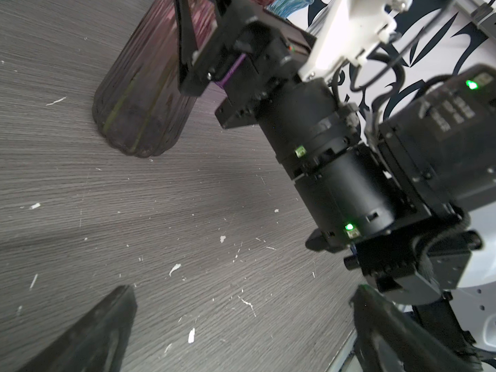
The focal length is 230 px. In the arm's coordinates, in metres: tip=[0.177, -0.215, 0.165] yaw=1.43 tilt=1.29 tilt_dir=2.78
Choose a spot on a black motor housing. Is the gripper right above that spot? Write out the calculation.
Black motor housing: pixel (472, 122)
Where the gripper would land: (117, 349)
Offset right in the picture ≈ 0.065 m
Offset up in the picture ≈ 0.063 m
Picture right, in the arm's axes = (cos(yaw), sin(yaw)) = (cos(1.43), sin(1.43)) = (0.140, 0.990)
Picture up, in the arm's axes = (-sin(yaw), cos(yaw)) = (-0.990, 0.140)
Move = offset right · picture right + offset up · picture up = 0.065 · (0.140, 0.990) + 0.063 · (-0.990, 0.140) = (-0.053, 0.073) m
New position = tip + move = (0.177, -0.215) + (-0.053, 0.073) = (0.124, -0.142) m
Distance to move = √((-0.053)² + 0.073²) = 0.090 m
Lined up (within 0.02 m)? 0.090 ≥ 0.02, so no
